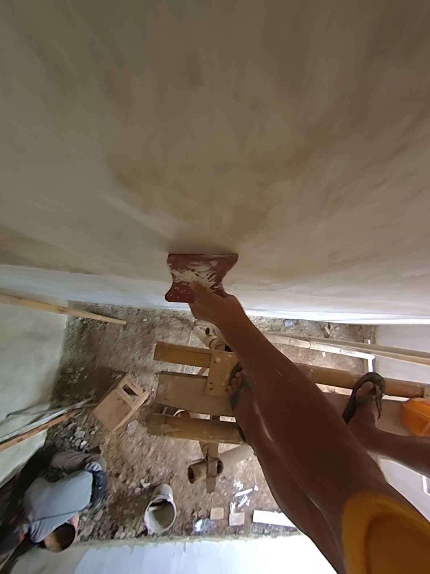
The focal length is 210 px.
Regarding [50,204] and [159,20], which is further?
[50,204]

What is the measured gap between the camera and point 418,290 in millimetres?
726

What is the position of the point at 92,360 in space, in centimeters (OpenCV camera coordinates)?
(-138.6, 82.5, 239.3)

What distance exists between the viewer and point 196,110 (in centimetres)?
17.2

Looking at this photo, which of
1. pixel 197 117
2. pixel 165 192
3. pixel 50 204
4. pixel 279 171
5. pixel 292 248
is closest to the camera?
pixel 197 117

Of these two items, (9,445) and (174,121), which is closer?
(174,121)

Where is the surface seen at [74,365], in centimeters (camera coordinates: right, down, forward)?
(-153.7, 85.9, 231.8)

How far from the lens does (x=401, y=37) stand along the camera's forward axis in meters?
0.119

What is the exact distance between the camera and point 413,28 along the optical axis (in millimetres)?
115

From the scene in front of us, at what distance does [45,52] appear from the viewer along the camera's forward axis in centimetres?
14.1

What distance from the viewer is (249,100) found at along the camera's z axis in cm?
16.1

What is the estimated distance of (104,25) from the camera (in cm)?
12.5

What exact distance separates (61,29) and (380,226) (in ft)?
1.346

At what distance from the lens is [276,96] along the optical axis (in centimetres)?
15.6

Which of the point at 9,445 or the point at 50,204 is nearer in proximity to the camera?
the point at 50,204

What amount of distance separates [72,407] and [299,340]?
7.291 ft

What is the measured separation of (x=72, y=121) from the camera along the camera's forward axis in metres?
0.189

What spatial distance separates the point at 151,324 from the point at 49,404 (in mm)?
1244

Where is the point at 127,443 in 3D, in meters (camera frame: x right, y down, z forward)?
(-0.931, 1.670, 2.263)

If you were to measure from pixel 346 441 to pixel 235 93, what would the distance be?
35.7 cm

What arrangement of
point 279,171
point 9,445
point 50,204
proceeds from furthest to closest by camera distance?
1. point 9,445
2. point 50,204
3. point 279,171

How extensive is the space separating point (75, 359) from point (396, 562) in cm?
280.8

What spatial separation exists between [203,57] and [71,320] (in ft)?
9.135
